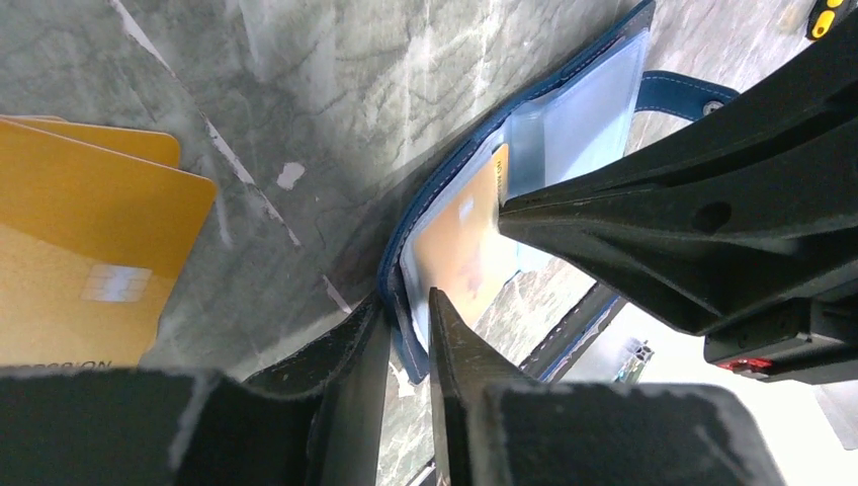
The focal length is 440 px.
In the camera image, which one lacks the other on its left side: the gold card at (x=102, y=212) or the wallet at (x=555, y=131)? the gold card
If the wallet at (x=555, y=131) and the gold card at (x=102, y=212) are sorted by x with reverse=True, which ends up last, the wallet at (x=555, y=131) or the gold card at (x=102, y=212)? the gold card
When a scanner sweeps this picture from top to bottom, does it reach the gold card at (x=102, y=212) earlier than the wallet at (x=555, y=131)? no
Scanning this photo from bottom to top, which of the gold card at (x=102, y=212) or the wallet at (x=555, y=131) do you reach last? the wallet
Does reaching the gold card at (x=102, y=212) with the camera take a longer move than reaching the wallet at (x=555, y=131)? no
